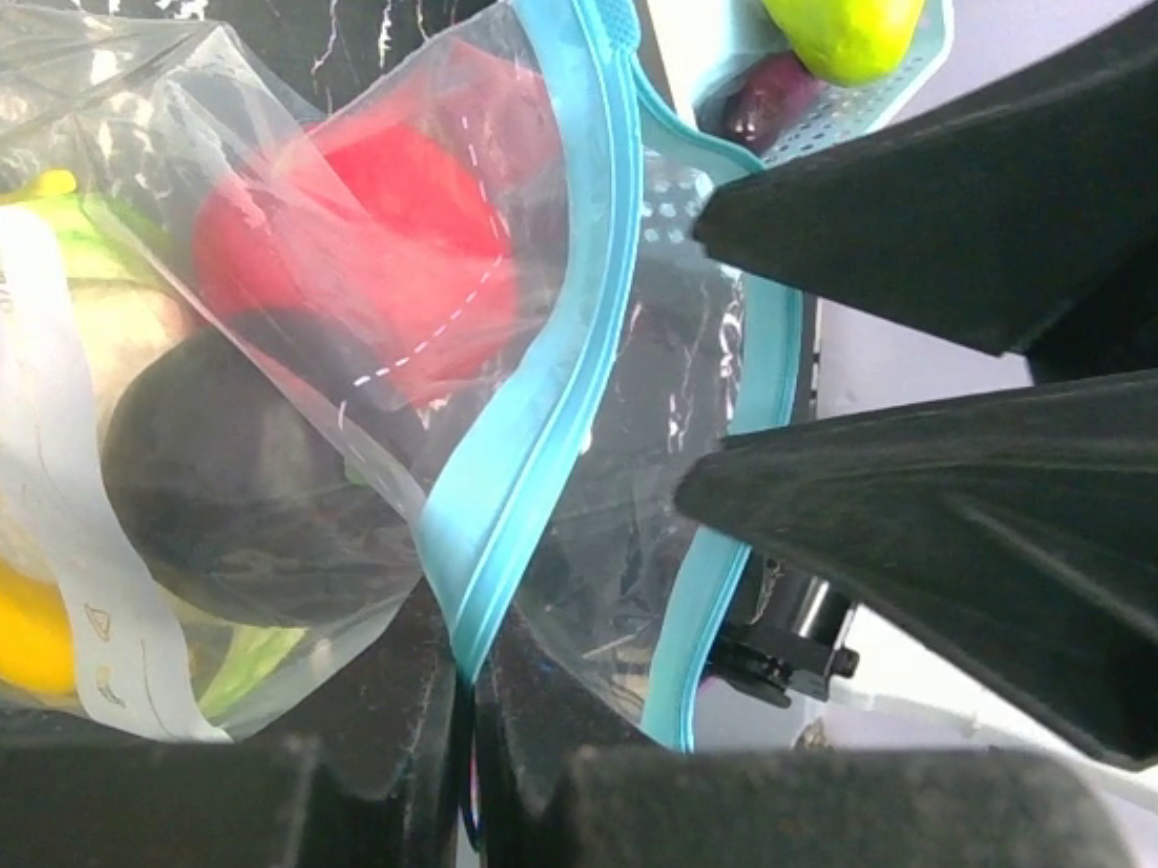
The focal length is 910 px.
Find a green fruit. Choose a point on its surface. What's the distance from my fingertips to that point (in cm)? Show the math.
Where the fingertips would meet: pixel (463, 592), depth ≈ 14.9 cm
Green fruit: pixel (843, 13), depth ≈ 50.8 cm
Ahead = object depth - fingertip depth = 50.8 - 14.9 = 35.9 cm
Right of the fingertips ≈ 20.9 cm
Down from the fingertips ≈ -28.3 cm
Total distance = √(ahead² + right² + down²) = √(35.9² + 20.9² + (-28.3)²) = 50.3 cm
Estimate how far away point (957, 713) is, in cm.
41.9
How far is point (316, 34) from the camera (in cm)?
36.5
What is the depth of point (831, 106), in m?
0.56
